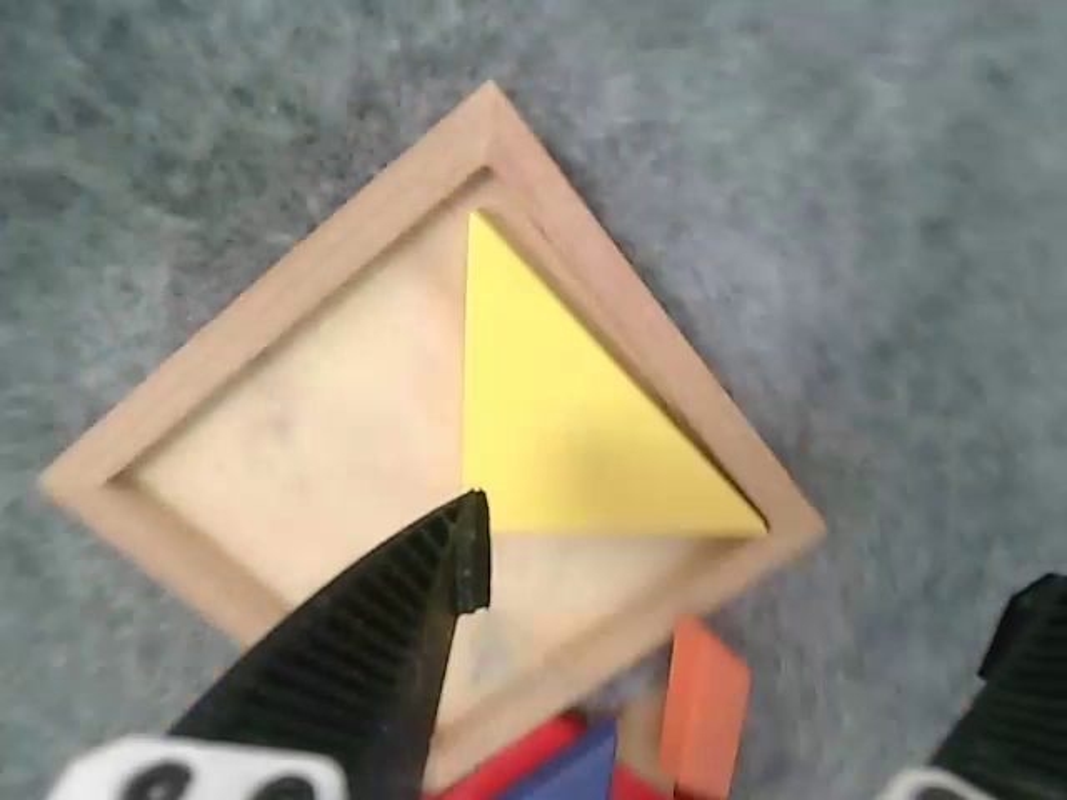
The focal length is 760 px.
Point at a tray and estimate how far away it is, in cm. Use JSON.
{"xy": [275, 287], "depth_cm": 15.0}
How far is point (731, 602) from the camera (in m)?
0.19
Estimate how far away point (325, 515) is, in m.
0.17
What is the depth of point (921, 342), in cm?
17.0
